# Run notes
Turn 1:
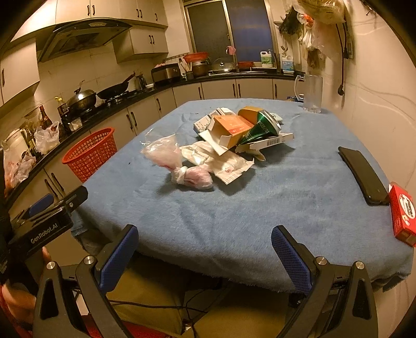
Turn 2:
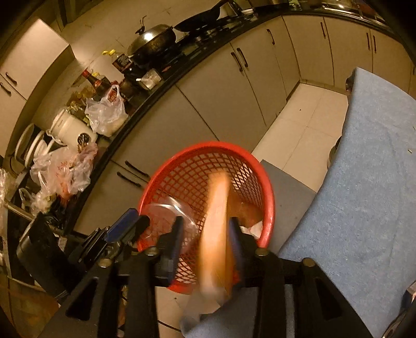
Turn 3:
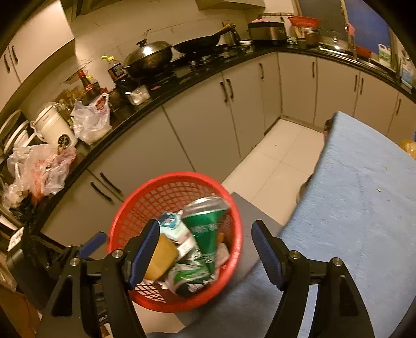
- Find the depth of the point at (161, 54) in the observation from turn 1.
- Approximately 1.754 m
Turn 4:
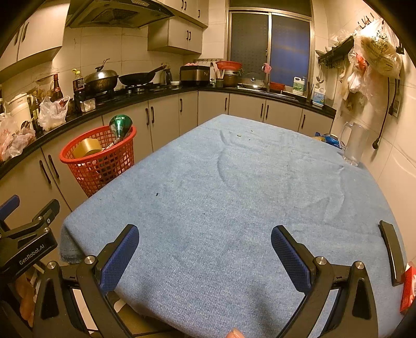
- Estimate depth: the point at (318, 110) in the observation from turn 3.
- Approximately 1.045 m
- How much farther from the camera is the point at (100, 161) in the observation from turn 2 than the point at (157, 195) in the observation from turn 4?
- 0.253 m
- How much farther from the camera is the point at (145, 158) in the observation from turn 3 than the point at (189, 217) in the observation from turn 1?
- 0.457 m
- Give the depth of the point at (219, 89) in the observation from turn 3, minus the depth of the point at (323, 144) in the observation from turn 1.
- 0.456 m
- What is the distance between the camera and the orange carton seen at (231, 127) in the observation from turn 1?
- Approximately 0.240 m
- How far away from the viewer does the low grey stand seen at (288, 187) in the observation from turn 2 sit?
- Approximately 0.311 m
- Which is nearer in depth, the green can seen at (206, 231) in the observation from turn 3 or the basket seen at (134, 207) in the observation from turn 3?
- The green can
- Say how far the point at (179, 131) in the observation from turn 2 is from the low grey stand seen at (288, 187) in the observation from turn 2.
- Approximately 0.516 m
